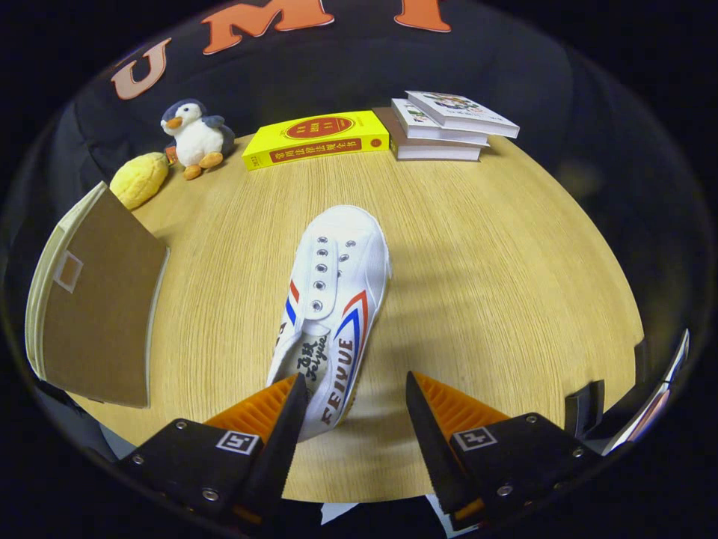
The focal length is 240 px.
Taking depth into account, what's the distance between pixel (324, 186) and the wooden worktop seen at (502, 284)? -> around 28.6 centimeters
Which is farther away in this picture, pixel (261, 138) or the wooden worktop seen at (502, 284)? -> pixel (261, 138)
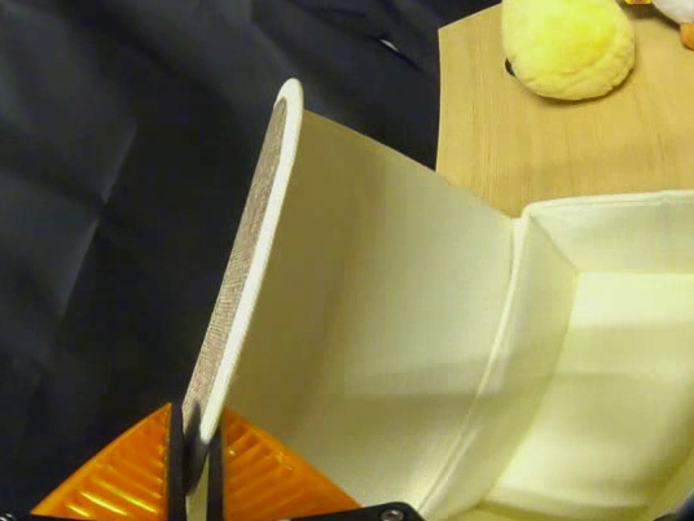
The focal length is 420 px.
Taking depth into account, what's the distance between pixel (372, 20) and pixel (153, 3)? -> around 46.9 centimeters
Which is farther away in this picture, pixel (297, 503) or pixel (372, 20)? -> pixel (372, 20)
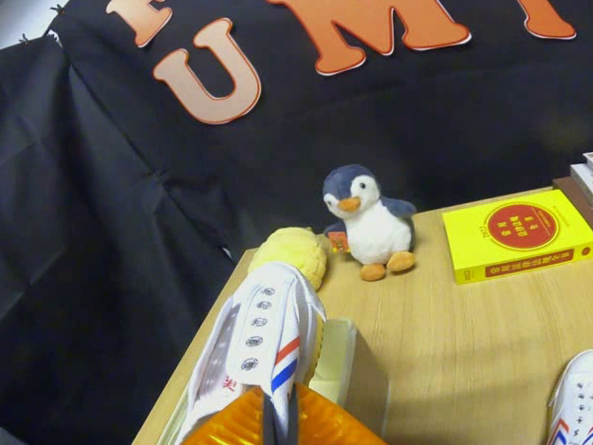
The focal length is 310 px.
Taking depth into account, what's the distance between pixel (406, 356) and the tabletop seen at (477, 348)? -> around 10.6 centimeters
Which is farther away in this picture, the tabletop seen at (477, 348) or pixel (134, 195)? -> pixel (134, 195)
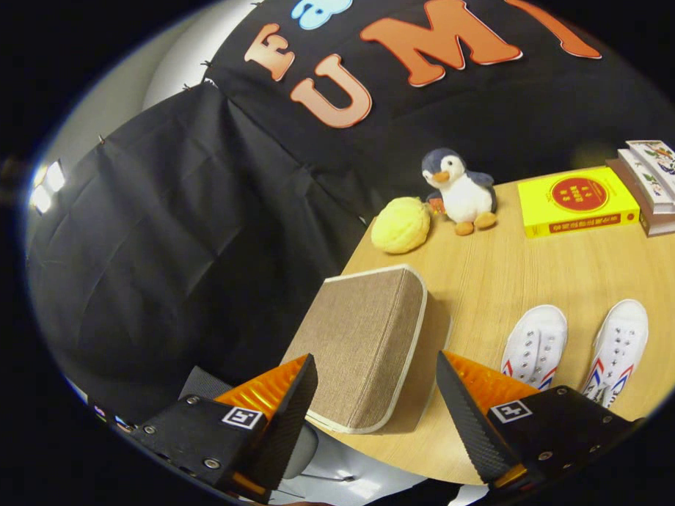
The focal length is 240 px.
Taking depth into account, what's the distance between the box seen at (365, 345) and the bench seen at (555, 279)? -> around 34.1 centimeters
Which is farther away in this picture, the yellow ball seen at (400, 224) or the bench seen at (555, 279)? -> the yellow ball
